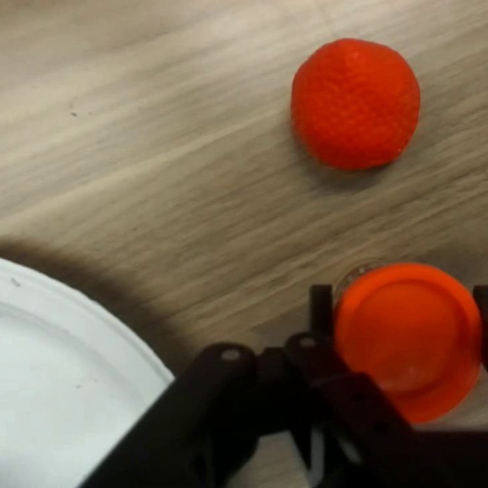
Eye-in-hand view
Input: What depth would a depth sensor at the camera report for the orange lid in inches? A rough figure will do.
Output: Looks like 6 inches.
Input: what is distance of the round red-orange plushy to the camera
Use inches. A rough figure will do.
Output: The round red-orange plushy sits about 6 inches away.
